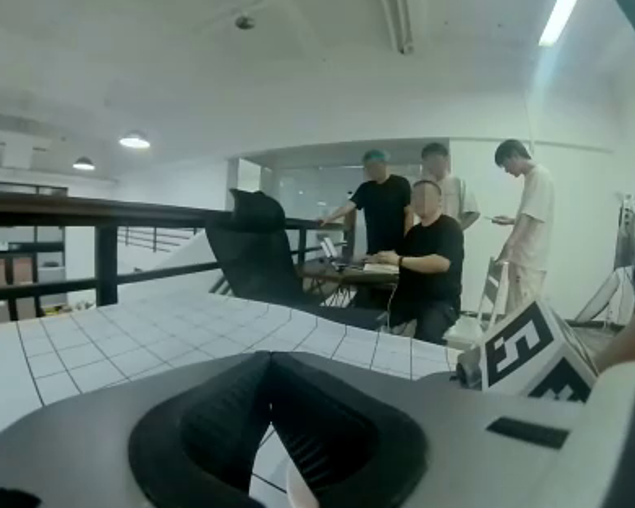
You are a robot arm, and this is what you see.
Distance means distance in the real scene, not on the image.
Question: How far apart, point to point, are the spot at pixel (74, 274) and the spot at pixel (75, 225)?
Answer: 775 centimetres

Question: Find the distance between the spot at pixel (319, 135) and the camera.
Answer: 320 centimetres

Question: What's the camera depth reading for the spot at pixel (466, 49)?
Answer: 238 centimetres

